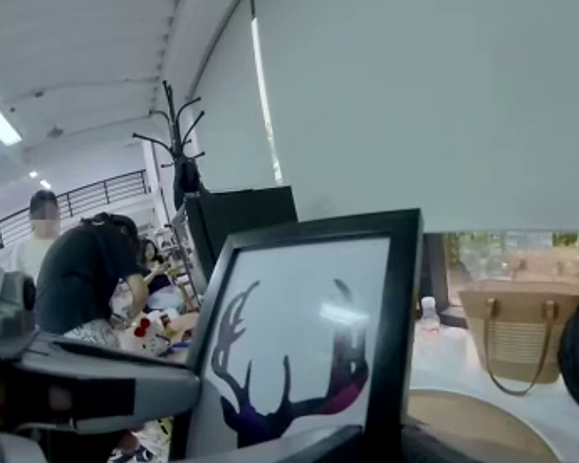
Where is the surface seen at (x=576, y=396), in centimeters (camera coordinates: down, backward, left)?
(33.1, -22.5, -58.5)

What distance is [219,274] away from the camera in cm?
19.2

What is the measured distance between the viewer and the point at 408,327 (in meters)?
0.10

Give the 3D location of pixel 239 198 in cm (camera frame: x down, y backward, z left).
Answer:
(-11.1, -92.3, 17.1)

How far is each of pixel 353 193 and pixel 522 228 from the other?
2.119 ft

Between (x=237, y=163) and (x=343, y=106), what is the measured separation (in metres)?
1.13

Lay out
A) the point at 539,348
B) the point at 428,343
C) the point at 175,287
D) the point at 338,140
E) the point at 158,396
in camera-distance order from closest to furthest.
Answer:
the point at 158,396, the point at 539,348, the point at 428,343, the point at 338,140, the point at 175,287

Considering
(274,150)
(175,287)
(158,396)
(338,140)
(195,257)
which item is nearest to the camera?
(158,396)

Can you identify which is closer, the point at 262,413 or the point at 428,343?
the point at 262,413

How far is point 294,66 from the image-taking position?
1.22 m

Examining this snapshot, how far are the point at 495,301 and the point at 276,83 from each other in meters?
1.44

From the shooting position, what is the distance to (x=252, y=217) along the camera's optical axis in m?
0.94

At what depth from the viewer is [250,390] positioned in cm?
13.6

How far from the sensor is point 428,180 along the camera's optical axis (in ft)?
2.35

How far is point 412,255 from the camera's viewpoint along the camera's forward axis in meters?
0.12

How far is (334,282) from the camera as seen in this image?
0.14 meters

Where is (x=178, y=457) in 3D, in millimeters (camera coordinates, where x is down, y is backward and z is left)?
(145, -140, 92)

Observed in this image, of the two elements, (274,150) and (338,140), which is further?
(274,150)

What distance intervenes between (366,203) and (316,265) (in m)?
0.86

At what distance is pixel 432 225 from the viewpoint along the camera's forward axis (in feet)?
2.38

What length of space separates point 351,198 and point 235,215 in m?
0.45

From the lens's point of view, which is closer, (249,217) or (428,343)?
(428,343)

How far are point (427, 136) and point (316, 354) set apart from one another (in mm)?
785
